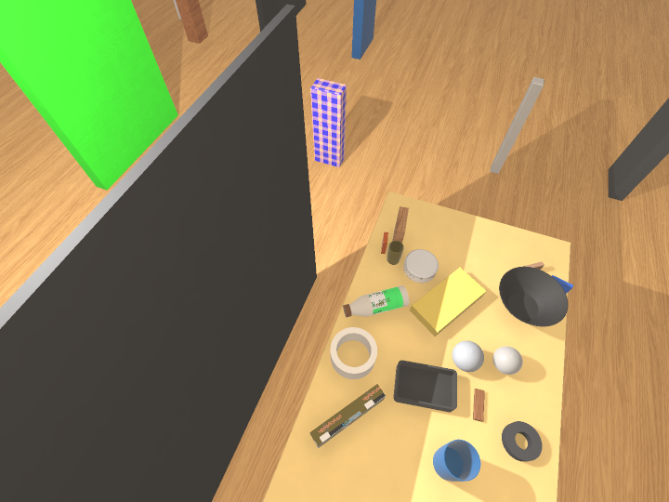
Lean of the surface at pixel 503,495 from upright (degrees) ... 90°
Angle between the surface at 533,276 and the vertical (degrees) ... 33°
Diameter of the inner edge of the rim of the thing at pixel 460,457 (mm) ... 61 mm
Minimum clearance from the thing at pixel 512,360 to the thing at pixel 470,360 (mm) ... 24 mm
